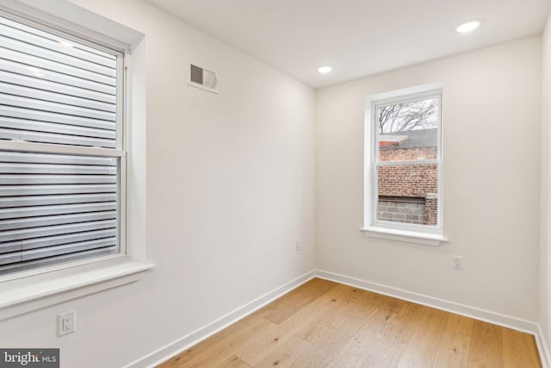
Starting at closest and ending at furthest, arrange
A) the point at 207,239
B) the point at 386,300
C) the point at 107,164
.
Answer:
the point at 107,164 < the point at 207,239 < the point at 386,300

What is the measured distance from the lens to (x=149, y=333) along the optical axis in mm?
1898

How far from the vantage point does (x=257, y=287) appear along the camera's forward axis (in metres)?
2.78

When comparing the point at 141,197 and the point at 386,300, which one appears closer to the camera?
the point at 141,197

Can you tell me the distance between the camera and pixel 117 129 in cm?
194

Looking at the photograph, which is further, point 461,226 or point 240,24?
point 461,226

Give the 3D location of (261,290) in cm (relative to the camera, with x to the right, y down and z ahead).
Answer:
(-14, 109, 282)

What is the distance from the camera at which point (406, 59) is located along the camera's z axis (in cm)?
272

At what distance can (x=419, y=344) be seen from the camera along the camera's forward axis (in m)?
2.17

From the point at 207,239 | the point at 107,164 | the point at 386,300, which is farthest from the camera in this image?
the point at 386,300

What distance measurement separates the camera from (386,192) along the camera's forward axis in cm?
325

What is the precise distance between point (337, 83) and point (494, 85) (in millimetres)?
1552

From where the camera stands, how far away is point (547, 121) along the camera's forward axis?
6.57ft

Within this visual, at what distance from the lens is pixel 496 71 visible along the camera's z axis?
7.97 feet

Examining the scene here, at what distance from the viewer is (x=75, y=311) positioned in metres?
1.57

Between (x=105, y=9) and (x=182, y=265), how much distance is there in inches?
69.3

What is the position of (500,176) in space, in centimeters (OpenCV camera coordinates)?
(197, -7, 242)

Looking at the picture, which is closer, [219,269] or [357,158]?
[219,269]

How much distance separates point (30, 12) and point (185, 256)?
1763 millimetres

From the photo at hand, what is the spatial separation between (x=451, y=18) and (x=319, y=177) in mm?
2062

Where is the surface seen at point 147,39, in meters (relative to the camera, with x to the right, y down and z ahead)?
(-0.87, -0.98, 1.88)

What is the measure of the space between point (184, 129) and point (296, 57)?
4.46 ft

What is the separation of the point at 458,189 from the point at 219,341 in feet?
8.32
